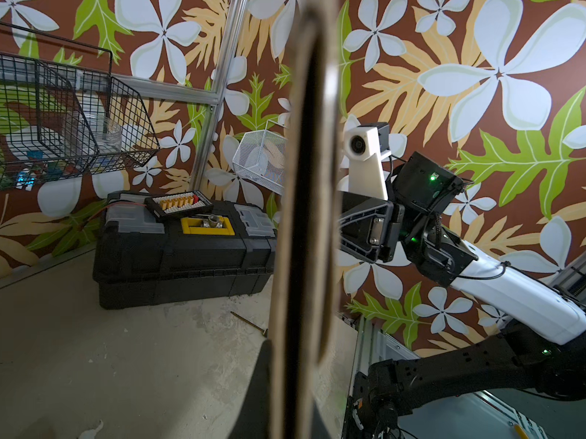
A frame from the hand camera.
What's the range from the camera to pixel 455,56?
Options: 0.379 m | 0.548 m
0.548 m

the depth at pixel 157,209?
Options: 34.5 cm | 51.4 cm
51.4 cm

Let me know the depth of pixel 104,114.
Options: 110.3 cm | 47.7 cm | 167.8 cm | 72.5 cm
47.7 cm

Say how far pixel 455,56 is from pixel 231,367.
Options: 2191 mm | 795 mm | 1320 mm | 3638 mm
795 mm

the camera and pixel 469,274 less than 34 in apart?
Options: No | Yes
Yes

